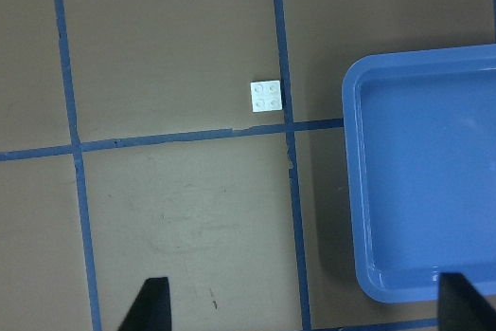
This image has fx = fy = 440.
Q: Could you work out the full three-part move from my fingertips to the tray at column 456, row 130? In metres, please.
A: 0.197 metres to the right, 0.016 metres up, 0.335 metres forward
